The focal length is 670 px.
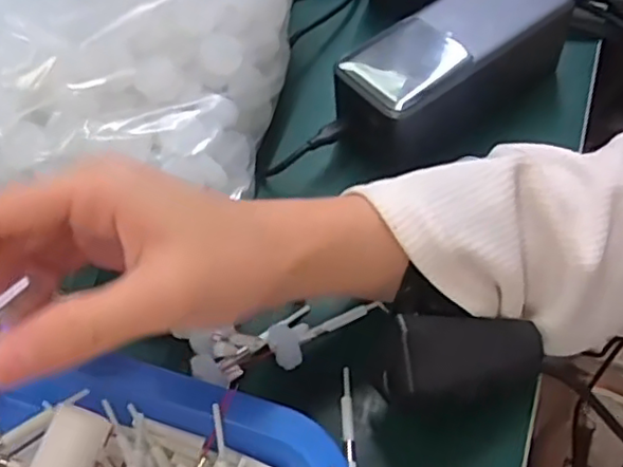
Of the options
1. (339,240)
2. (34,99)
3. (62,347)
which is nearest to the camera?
(62,347)

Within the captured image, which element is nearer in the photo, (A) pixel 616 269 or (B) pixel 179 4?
(A) pixel 616 269

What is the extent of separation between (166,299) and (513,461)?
167mm

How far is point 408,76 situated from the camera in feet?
1.113

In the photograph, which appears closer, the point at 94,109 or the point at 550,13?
the point at 94,109

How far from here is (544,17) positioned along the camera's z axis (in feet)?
1.181

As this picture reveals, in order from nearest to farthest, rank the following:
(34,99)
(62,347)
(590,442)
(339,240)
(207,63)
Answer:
(62,347) < (339,240) < (34,99) < (207,63) < (590,442)

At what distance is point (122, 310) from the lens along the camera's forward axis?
210mm

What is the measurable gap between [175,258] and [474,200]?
0.384 ft

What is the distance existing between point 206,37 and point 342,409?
189 millimetres

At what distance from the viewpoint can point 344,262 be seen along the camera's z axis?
258 millimetres

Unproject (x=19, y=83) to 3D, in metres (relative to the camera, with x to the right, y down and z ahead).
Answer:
(-0.127, -0.065, 0.300)

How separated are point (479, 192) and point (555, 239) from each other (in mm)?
38

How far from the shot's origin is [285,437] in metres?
0.262

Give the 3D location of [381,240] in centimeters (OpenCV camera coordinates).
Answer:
(2.7, 0.3, 25.9)

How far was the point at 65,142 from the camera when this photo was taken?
0.307m

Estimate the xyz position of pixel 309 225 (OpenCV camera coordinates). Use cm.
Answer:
(-0.1, -0.3, 25.5)

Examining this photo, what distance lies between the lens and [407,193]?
265 mm

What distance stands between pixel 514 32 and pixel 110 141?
20.9 cm

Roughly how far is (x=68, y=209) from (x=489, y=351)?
0.164m

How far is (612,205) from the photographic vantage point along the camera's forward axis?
273mm

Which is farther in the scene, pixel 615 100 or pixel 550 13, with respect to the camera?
pixel 615 100

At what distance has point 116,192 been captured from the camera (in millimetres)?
222
